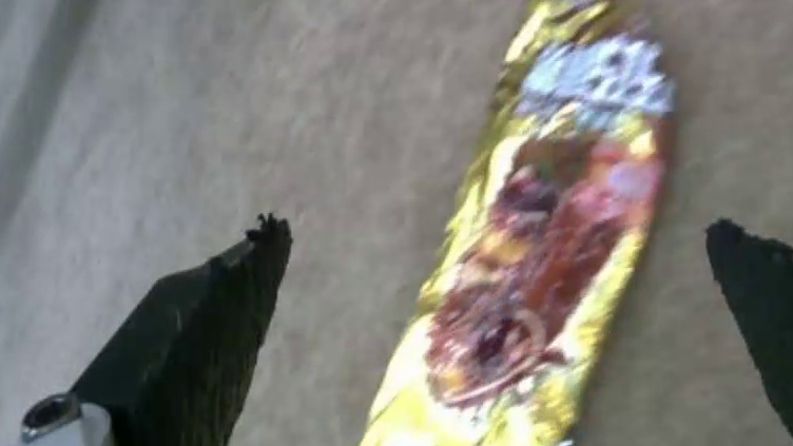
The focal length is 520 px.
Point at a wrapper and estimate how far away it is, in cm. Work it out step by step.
Pixel: (533, 282)
Endpoints: (439, 261), (608, 326)
Apparent size = sqrt((608 - 439)^2 + (326 - 261)^2) = 181 px
Real size ≈ 7.0 cm
Distance from the camera = focal length * real size / apparent size = 520 * 7.0 / 181 = 20.1 cm
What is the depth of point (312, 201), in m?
0.283
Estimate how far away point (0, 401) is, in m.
0.411
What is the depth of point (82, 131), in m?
0.414
